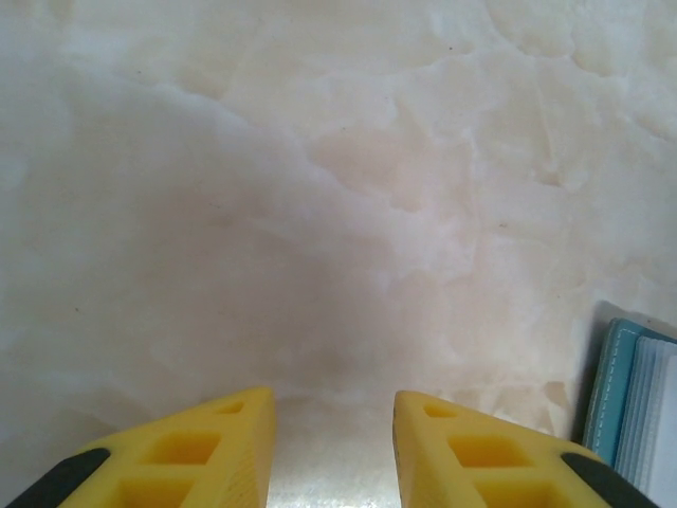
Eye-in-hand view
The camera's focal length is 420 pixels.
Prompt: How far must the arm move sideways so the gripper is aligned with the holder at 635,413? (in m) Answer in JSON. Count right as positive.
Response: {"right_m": 0.098}

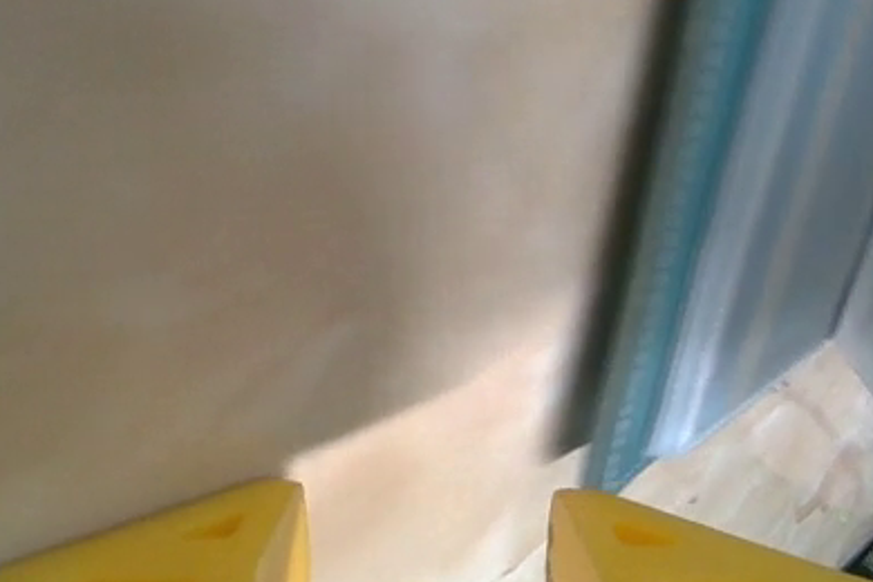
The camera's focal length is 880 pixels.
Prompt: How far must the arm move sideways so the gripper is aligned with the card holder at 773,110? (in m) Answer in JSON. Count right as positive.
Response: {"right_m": 0.044}

